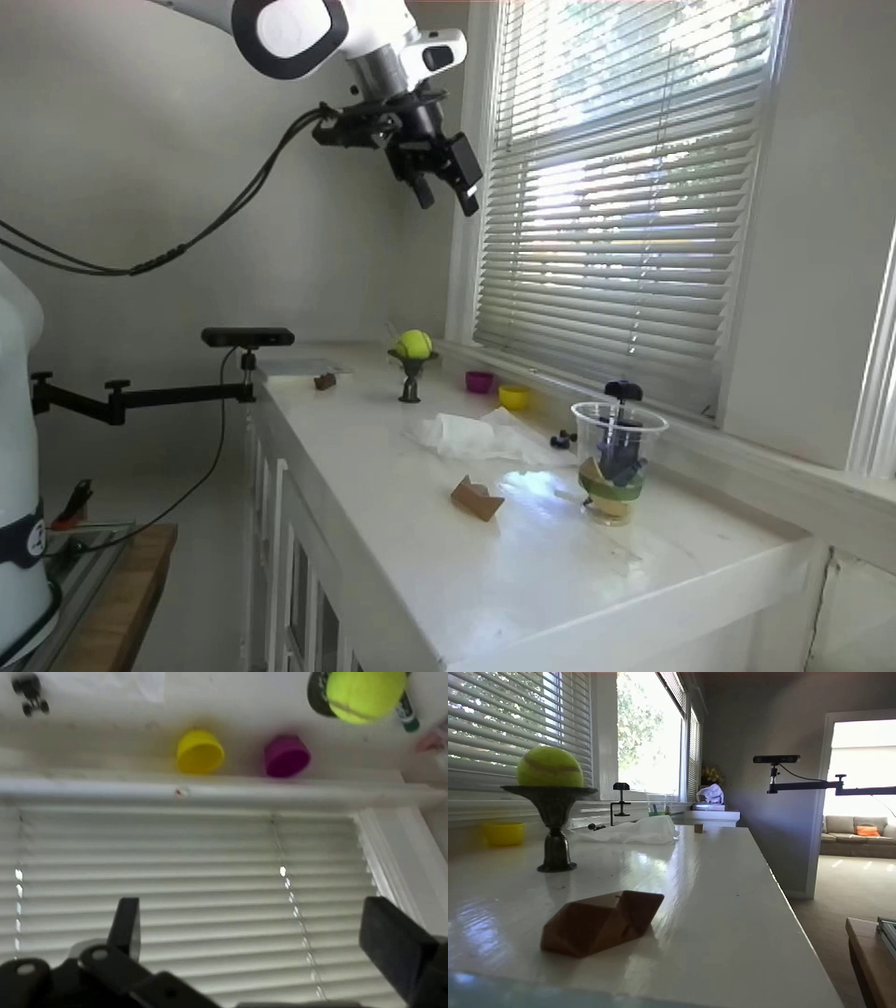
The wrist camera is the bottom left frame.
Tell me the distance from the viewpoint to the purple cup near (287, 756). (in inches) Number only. 22.2
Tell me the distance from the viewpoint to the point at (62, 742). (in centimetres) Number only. 49.1
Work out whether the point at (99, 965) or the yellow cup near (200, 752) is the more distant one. yellow cup near (200, 752)
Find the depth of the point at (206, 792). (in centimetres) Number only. 50.3
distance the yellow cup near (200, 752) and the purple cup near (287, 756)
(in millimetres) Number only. 120
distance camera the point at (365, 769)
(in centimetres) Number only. 67.1
